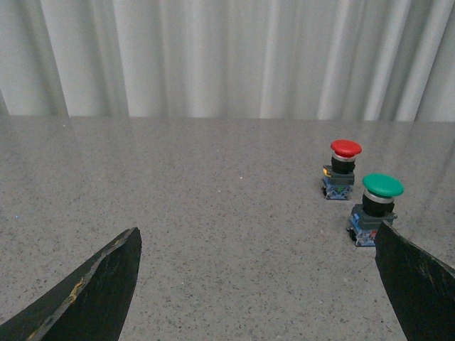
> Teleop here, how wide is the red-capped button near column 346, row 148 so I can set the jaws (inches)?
Around 1.5 inches.
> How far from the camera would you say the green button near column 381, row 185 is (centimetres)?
Around 28.0 centimetres.
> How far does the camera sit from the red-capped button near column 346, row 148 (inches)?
Around 13.9 inches.
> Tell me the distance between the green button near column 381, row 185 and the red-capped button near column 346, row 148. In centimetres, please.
Around 8.5 centimetres.
